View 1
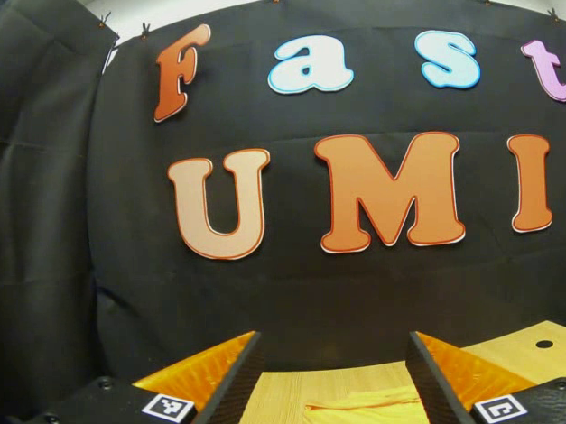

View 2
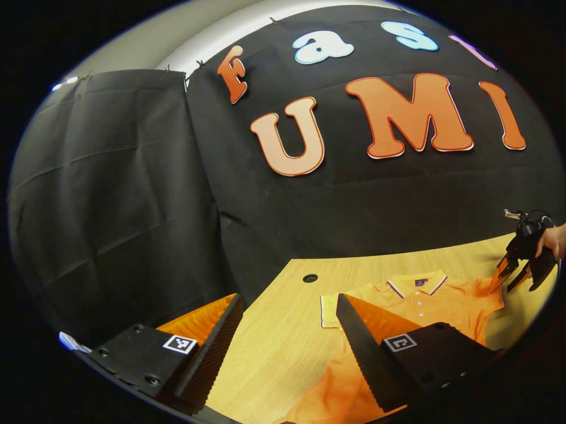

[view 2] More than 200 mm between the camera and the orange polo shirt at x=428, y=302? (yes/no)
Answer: Yes
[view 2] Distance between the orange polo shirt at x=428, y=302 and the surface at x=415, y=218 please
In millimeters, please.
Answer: Roughly 354 mm in a straight line.
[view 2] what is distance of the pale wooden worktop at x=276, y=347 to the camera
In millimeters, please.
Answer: About 357 mm from the camera.
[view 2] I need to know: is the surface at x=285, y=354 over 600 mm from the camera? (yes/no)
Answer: No
